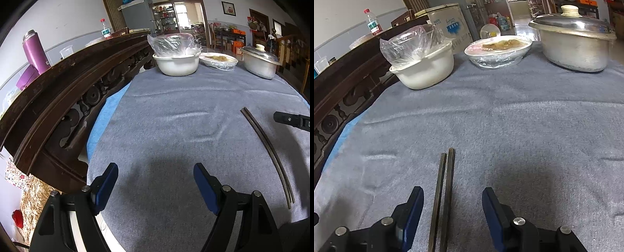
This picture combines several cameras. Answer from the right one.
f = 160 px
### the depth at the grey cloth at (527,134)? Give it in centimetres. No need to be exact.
~20 cm

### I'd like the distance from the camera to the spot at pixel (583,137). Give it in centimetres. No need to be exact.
~17 cm

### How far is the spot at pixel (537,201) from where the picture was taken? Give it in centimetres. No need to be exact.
~14 cm

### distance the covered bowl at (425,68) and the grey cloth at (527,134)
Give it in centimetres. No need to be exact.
~27 cm

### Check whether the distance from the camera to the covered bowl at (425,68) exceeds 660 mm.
no

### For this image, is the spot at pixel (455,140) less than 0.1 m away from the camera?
no

